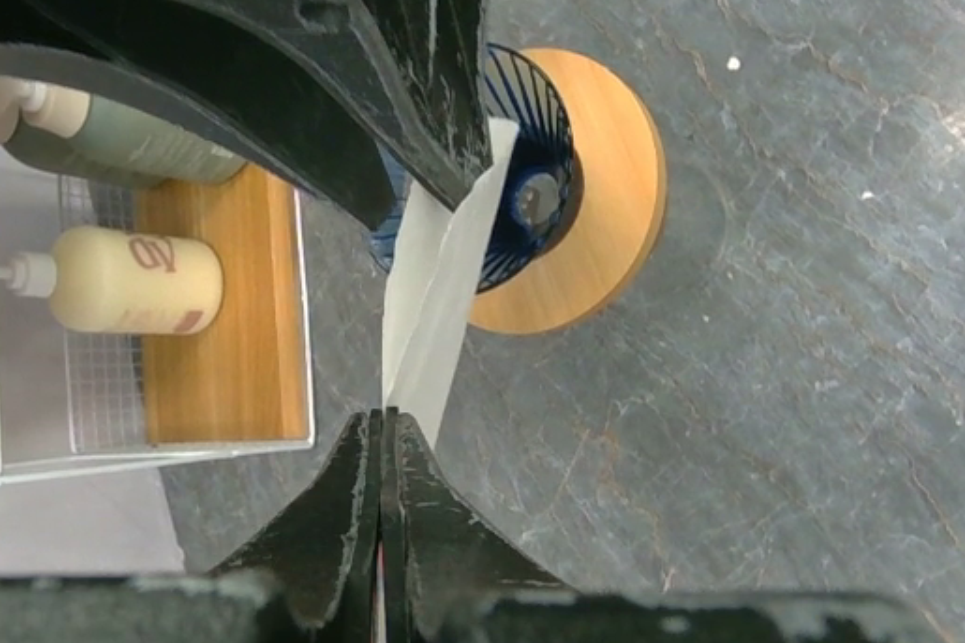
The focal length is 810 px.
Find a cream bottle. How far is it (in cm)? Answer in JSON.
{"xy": [124, 282], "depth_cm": 57.4}
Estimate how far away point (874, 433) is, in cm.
38.8
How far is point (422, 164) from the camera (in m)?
0.170
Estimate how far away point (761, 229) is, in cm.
42.0
